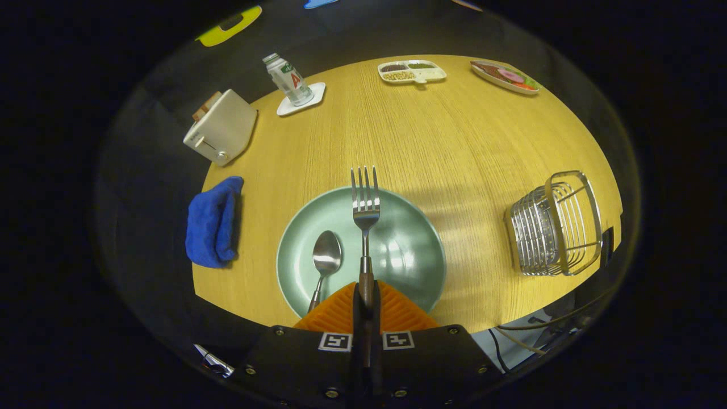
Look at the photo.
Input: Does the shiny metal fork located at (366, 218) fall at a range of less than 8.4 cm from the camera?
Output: no
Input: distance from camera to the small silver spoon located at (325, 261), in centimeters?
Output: Estimated at 21.5 cm.
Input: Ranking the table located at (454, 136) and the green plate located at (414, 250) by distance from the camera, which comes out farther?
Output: The table, by depth.
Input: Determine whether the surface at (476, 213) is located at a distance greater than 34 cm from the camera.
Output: no
